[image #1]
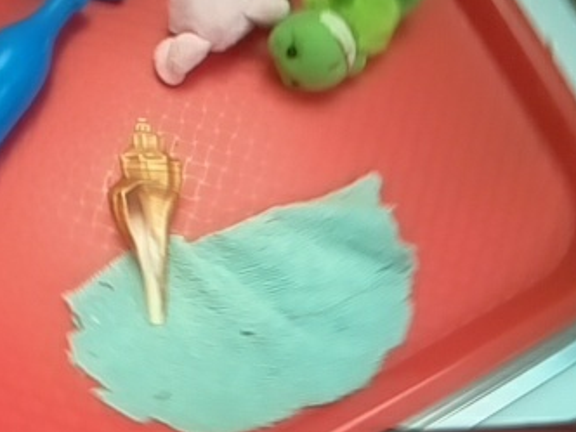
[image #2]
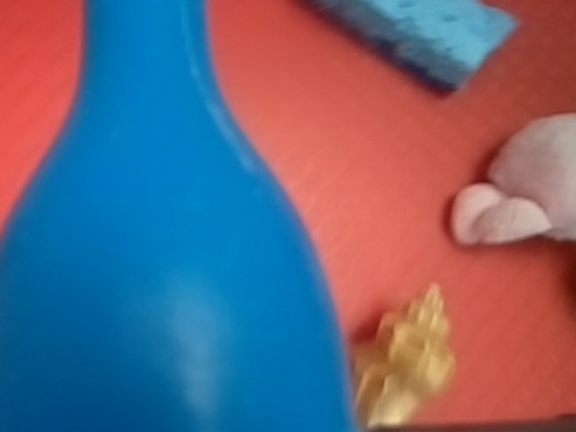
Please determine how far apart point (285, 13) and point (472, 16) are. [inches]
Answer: approximately 2.3 in
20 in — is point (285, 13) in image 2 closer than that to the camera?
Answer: yes
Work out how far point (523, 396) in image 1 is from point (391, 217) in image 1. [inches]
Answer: approximately 3.9 in
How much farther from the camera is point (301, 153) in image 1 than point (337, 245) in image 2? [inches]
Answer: 3.0 in
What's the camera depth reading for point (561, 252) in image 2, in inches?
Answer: approximately 8.6 in
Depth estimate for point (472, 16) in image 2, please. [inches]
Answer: approximately 7.7 in
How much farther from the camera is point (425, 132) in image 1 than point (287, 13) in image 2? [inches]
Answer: 3.4 in
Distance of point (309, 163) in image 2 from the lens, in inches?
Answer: approximately 7.6 in
